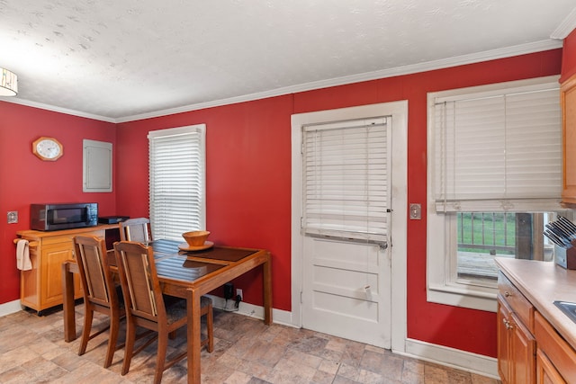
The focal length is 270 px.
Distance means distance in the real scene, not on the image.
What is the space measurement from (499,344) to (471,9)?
6.97ft

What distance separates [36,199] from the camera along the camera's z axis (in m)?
3.25

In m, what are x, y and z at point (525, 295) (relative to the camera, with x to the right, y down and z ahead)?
(1.23, 0.54, 1.39)

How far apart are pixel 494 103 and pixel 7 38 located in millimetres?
3459

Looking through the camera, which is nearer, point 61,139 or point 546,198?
point 546,198

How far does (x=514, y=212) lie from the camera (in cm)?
204

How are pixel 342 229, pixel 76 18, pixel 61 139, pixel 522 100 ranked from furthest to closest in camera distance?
1. pixel 61 139
2. pixel 342 229
3. pixel 522 100
4. pixel 76 18

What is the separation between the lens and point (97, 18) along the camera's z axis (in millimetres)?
1621

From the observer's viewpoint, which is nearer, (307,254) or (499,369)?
(499,369)

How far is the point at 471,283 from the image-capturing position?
7.20 feet

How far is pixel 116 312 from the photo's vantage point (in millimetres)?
2170

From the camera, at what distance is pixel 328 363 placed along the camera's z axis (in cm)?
221

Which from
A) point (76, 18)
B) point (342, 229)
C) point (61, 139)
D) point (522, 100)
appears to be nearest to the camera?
point (76, 18)

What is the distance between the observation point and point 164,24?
1.69 metres

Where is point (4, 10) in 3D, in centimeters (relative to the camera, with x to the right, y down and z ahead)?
(-161, -103, 152)

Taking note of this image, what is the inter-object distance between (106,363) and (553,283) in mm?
3066

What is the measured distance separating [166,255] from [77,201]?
6.43 feet

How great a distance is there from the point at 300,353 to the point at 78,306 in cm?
281

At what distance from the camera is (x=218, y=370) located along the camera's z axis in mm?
2123

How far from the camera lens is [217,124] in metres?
3.24

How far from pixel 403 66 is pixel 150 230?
357cm

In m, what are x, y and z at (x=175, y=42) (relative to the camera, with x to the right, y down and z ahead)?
(-0.80, -1.06, 1.91)

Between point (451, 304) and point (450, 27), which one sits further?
point (451, 304)
